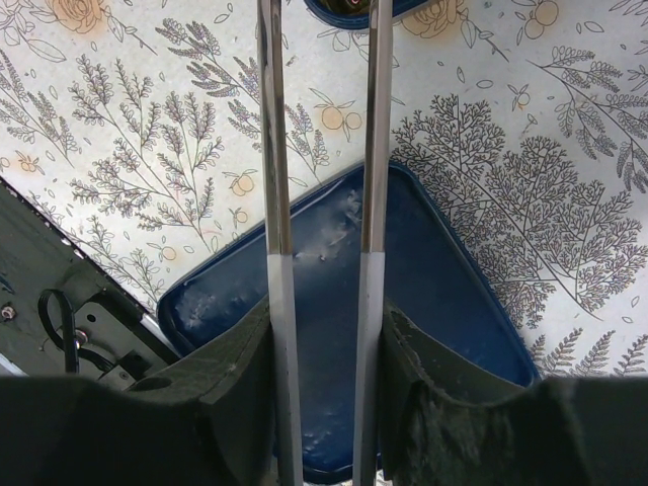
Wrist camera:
The distance between the lens and pixel (333, 23) is 20.2 cm.
Straight-line distance, pixel (321, 406) to pixel (522, 323): 14.2 cm.
Of pixel (94, 185) and pixel (321, 406), the one sitting further away is pixel (321, 406).
The camera sees pixel (178, 235) at a depth of 26.2 cm.
The scene depth at pixel (522, 323) is 25.5 cm.
In camera coordinates, pixel (540, 258) has a depth of 23.8 cm.
